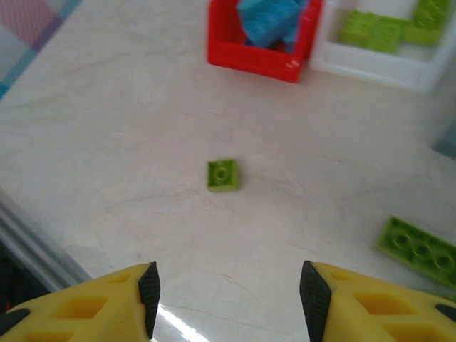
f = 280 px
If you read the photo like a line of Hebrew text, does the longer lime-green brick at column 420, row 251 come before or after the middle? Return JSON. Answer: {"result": "before"}
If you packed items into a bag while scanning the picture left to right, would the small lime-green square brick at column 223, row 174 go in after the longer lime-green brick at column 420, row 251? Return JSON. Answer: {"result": "no"}
